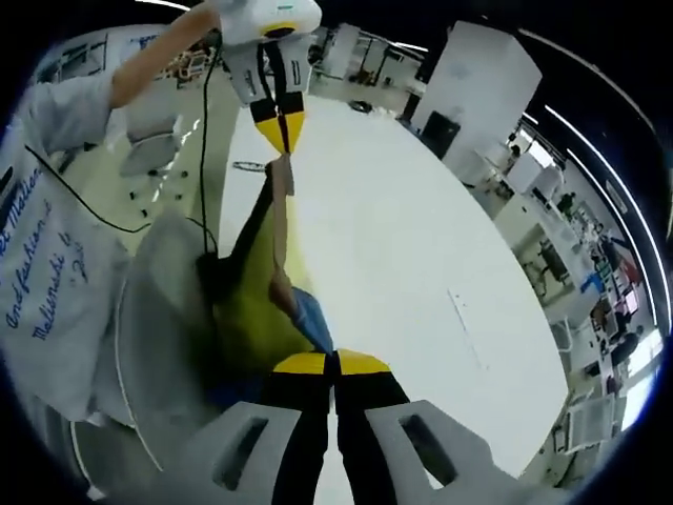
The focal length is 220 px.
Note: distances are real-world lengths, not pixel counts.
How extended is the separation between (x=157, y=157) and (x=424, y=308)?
1854mm

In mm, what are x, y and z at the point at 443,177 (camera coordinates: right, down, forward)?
(584, -403, 1037)

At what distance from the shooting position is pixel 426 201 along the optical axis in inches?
31.98

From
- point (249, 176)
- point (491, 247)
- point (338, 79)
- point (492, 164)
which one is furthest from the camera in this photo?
point (338, 79)

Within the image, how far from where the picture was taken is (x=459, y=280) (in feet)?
1.963

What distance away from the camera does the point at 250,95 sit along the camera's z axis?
0.504 ft

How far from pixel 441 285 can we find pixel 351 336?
0.309m

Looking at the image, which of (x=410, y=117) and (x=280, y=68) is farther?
(x=410, y=117)

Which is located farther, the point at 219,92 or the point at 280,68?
the point at 219,92

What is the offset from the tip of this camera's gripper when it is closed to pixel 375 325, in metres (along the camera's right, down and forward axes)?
(0.078, 0.098, 0.319)

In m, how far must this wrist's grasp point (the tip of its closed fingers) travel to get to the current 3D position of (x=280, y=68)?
0.234

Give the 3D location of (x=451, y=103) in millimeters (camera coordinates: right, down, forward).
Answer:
(1513, -1914, 2083)

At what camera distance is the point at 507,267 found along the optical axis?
728mm

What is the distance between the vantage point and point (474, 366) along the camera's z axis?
431 millimetres

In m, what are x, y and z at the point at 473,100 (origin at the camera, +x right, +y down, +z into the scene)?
(1.718, -1.869, 1.841)

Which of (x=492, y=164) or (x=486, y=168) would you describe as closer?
(x=492, y=164)

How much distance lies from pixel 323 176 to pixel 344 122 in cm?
64.9

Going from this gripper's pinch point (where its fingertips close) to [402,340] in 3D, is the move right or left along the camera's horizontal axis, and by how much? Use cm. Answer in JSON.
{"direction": "right", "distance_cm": 13.6}

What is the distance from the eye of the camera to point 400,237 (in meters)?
0.635

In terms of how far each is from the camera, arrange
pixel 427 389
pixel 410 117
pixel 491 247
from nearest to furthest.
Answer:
pixel 427 389, pixel 491 247, pixel 410 117

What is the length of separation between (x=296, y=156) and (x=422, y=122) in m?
2.768

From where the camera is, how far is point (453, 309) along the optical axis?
20.67 inches

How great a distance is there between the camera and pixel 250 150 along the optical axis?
717 mm

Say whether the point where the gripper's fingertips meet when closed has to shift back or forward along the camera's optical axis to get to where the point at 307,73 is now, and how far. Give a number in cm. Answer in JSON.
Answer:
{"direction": "forward", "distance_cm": 3.1}

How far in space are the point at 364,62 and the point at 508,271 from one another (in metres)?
6.291

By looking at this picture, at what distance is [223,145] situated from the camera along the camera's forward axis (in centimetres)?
215.4

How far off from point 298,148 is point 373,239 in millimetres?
489
